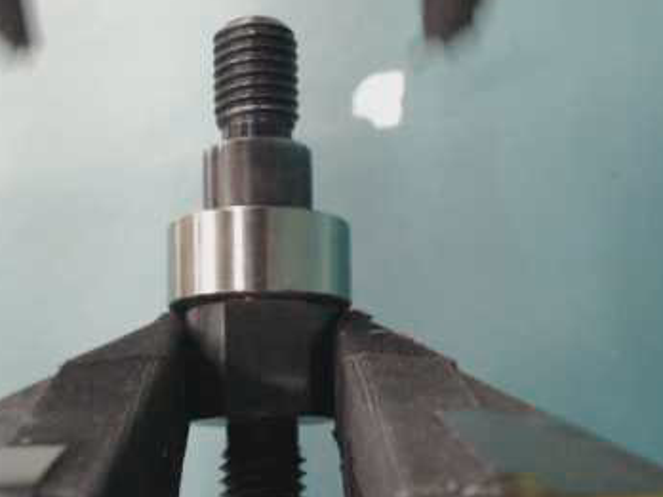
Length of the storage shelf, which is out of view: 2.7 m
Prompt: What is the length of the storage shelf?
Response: The storage shelf is 2.7 m long.

Prompt: Guess how far the surface at (498,355) is from the lens. Report lengths in millimetres. Just the number.
Response: 240

Prompt: Depth ordering question: the point at (381,96) in front of the silvery washer at (256,258) relative to the camera?
Response: Nope

Prompt: Between the surface at (389,134) and the shaft at (256,82), which is at greater depth?
Response: surface at (389,134)

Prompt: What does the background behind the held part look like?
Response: It is a plain, pale blue-green surface with a bright white patch on it.

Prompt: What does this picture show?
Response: Two dark gripper fingers hold a metal part with threaded ends and a shiny silver collar, in front of a pale blue-green background.

